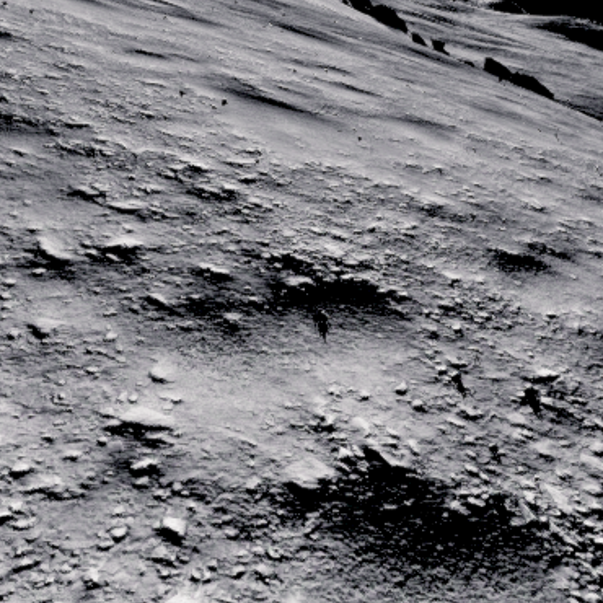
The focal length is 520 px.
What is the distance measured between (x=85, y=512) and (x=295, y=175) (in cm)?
249

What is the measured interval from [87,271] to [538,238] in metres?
2.71

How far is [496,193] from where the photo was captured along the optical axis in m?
3.98

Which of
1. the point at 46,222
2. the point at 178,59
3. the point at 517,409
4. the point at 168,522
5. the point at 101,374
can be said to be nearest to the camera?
the point at 168,522

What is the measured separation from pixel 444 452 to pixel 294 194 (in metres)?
1.88

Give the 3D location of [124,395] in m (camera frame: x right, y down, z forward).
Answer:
(-0.49, 0.26, 1.49)

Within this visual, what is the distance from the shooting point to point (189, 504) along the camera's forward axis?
4.08 ft

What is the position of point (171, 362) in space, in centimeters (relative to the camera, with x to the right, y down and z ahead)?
(-39, 19, 164)

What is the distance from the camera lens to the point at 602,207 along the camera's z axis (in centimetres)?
436

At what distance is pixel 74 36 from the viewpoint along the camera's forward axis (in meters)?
5.05

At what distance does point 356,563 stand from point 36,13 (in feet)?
20.2

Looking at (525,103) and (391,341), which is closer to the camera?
(391,341)

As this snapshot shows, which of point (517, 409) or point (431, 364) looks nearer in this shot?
point (517, 409)

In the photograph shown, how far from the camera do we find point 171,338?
1740mm

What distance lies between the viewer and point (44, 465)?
1264 mm

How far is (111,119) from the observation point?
133 inches

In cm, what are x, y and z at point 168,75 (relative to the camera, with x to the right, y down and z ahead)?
(-111, -193, 465)

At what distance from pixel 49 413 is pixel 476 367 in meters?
1.43

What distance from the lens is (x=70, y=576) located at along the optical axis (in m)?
1.06

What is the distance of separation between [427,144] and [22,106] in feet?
10.6

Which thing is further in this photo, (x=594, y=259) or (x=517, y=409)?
(x=594, y=259)

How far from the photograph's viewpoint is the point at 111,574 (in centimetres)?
108

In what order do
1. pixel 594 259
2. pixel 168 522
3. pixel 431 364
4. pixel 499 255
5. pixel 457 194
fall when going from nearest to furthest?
pixel 168 522 → pixel 431 364 → pixel 499 255 → pixel 594 259 → pixel 457 194
